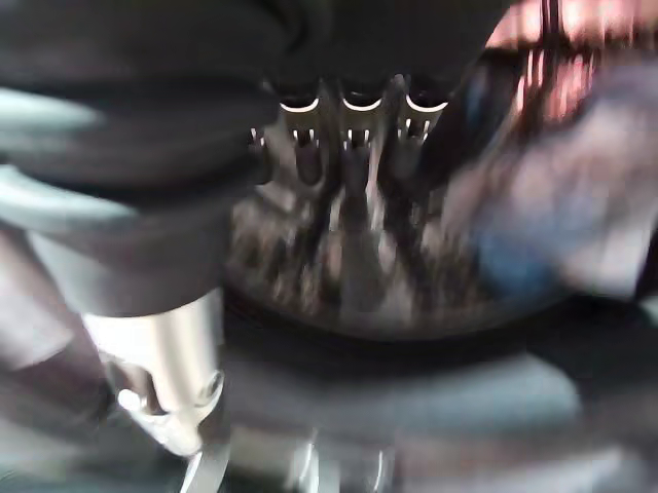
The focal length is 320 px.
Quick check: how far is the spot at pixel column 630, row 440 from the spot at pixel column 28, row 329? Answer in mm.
268 millimeters
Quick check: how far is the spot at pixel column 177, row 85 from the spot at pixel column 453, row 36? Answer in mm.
53 millimeters
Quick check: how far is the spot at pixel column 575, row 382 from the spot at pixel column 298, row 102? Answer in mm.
195 millimeters
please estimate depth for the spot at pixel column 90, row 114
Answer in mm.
39 millimeters
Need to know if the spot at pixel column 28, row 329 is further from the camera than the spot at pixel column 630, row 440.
no
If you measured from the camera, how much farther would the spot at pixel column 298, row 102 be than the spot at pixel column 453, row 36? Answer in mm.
40 millimeters
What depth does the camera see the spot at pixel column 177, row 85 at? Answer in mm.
43 millimeters
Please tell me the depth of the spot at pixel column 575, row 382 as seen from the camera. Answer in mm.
171 millimeters
